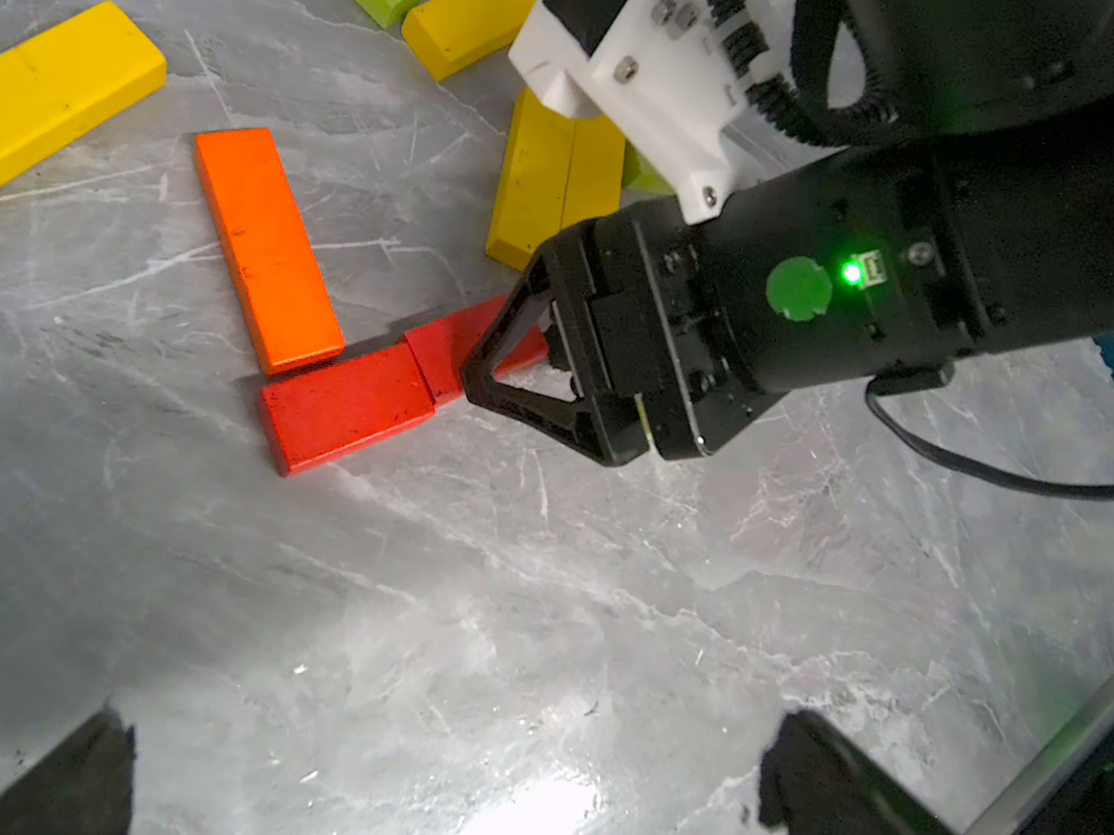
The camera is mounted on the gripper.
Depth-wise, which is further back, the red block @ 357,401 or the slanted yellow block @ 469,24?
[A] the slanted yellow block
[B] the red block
A
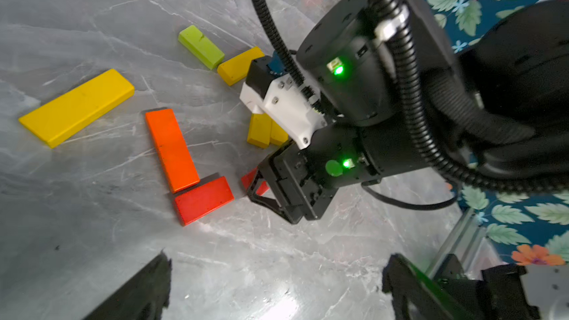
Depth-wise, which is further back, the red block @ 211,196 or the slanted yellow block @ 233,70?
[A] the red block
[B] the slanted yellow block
B
